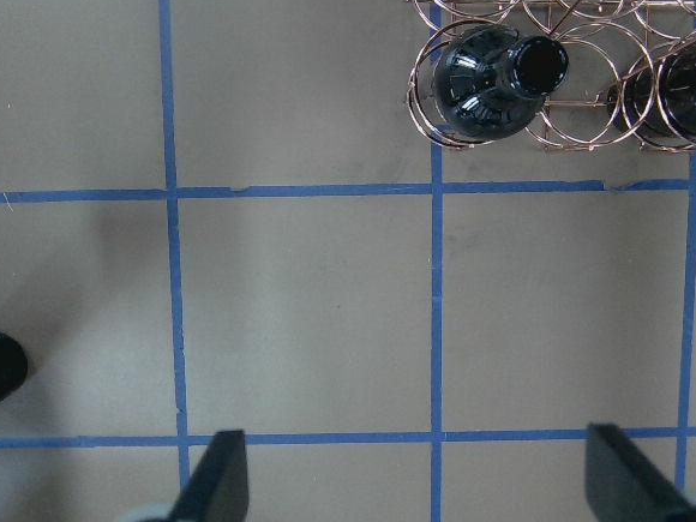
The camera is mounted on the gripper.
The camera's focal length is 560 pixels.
The sideways correction needed to align the end effector with the bottle at <490, 105> is 5.9 centimetres to the right.
The approach-axis offset between the TCP and the bottle at <490, 105> is 18.7 centimetres.
To line up on the bottle at <490, 105>, the camera view shows the gripper should go up.
